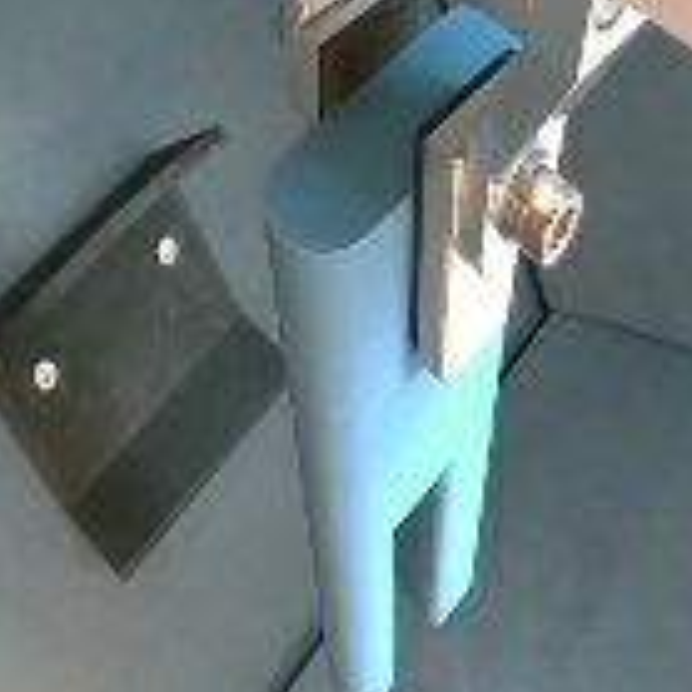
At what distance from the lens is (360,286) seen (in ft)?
0.415

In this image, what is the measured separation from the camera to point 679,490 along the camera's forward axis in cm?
51.8

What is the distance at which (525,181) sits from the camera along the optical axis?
0.112 metres

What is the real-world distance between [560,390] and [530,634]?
0.451 ft

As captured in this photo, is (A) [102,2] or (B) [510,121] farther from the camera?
(A) [102,2]

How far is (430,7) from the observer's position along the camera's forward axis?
0.508 metres

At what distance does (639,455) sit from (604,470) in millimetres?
28

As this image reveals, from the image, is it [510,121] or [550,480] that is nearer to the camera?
[510,121]

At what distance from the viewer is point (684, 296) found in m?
0.551

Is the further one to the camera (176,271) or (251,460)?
(251,460)

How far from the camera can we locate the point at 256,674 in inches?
17.46

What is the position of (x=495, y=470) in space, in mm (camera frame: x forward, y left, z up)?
(513, -100, -63)

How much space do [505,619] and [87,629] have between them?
24.6 centimetres

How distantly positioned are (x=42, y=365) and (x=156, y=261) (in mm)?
69

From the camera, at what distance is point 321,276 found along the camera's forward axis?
12.4cm

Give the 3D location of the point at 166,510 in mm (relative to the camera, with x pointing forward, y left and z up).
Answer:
(372, 86, -60)

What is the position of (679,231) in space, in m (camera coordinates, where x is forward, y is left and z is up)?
(0.535, -0.231, 0.059)

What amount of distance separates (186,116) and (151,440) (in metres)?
0.128

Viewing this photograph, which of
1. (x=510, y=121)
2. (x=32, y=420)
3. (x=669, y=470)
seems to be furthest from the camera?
(x=669, y=470)

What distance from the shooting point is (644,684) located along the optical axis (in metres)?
0.462

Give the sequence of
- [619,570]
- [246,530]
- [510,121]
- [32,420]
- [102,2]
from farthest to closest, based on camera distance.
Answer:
[619,570] > [246,530] > [102,2] > [32,420] > [510,121]

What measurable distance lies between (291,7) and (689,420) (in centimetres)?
48.6

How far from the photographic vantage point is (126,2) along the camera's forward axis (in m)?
0.395
